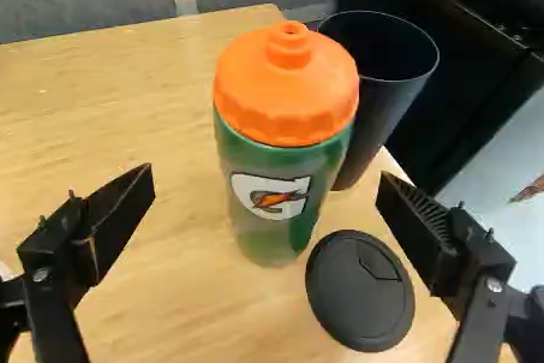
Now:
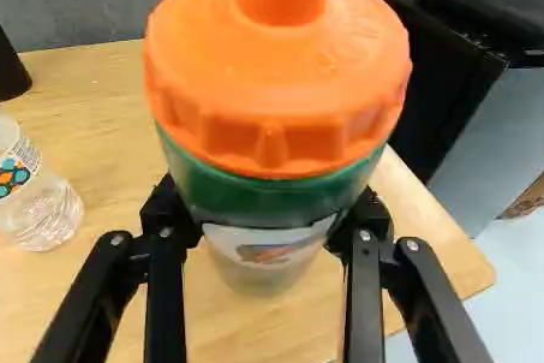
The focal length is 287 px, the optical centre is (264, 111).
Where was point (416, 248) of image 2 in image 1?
moved
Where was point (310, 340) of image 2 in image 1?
out of view
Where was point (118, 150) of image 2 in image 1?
[66, 191]
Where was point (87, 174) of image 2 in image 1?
[24, 229]
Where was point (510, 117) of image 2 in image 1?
[543, 122]
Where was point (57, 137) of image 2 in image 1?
out of view
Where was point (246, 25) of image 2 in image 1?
moved
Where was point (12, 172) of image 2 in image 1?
out of view
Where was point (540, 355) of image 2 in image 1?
hidden
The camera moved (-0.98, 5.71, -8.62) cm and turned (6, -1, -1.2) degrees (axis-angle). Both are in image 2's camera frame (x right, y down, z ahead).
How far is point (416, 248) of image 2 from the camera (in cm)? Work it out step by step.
In image 1: it moved, so can't triangulate
Depth ≈ 11.8 cm
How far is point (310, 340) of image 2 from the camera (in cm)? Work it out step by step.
In image 1: out of view, so can't triangulate
Depth ≈ 22.9 cm
